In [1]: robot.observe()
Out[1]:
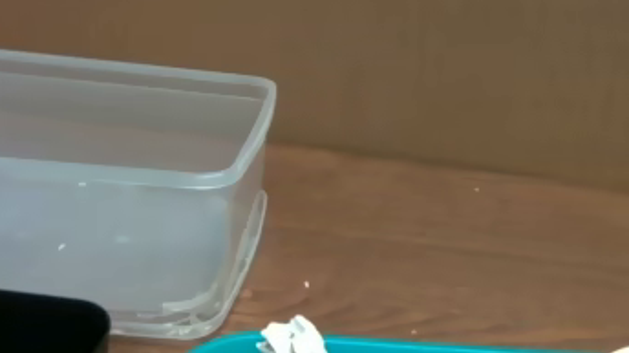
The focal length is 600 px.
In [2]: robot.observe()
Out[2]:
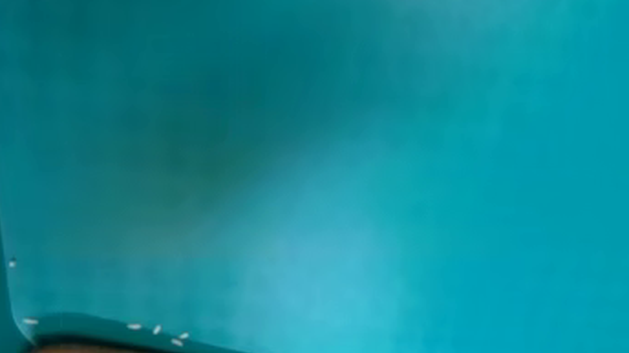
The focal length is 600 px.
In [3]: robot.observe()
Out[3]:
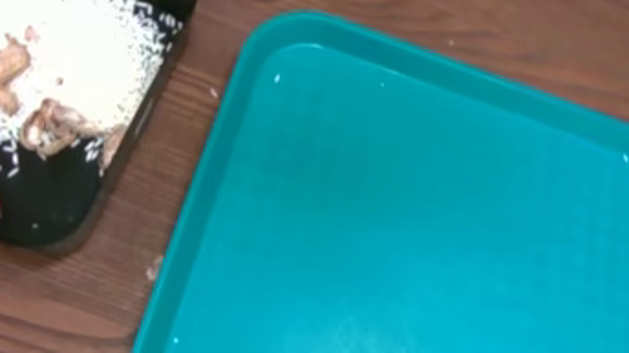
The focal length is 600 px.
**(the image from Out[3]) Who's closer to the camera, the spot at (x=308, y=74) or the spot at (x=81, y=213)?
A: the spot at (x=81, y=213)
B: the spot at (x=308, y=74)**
A: the spot at (x=81, y=213)

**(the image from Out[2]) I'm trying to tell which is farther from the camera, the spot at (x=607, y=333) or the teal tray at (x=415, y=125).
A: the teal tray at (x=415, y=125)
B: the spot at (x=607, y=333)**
B: the spot at (x=607, y=333)

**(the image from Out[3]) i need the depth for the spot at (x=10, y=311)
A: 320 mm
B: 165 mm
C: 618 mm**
A: 320 mm

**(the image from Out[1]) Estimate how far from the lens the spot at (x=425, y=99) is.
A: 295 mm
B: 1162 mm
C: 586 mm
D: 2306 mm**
C: 586 mm

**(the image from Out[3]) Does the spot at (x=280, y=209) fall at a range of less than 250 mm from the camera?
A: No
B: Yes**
A: No

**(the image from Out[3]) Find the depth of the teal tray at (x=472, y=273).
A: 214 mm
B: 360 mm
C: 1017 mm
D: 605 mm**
B: 360 mm

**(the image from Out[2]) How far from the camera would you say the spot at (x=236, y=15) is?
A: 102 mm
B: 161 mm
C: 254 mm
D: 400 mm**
C: 254 mm

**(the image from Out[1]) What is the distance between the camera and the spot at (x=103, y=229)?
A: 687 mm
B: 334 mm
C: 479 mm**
B: 334 mm

